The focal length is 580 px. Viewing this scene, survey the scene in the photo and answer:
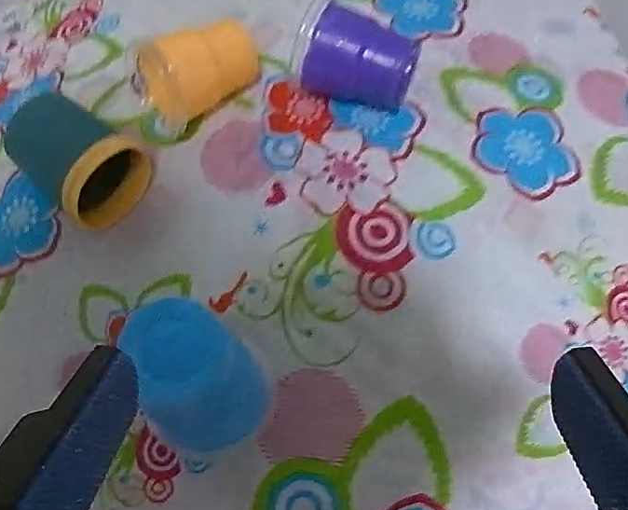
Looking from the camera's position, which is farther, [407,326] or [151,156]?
[151,156]

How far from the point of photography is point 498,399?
0.307 m

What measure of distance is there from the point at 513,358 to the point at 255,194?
19.8 centimetres

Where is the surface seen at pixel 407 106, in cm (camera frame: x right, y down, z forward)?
(7.0, -11.0, 41.6)

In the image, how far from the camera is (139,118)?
0.428 meters

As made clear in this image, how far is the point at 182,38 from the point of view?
1.234 feet

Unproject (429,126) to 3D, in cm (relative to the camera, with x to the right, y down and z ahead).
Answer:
(8.4, -9.3, 40.6)

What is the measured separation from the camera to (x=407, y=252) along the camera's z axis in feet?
1.170

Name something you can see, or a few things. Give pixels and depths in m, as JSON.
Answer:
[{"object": "purple cup", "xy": [358, 60], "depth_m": 0.374}, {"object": "orange cup", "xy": [199, 69], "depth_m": 0.377}]

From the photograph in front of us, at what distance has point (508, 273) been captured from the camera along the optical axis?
1.128ft

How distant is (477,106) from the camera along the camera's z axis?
1.351 ft

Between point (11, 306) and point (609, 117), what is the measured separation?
18.33 inches

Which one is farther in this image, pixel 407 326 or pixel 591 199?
pixel 591 199

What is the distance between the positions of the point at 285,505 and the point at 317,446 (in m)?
0.038

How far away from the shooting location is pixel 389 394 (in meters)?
0.314

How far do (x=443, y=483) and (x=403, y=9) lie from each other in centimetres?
38.9

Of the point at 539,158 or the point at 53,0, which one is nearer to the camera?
the point at 539,158

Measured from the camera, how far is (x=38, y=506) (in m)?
0.074
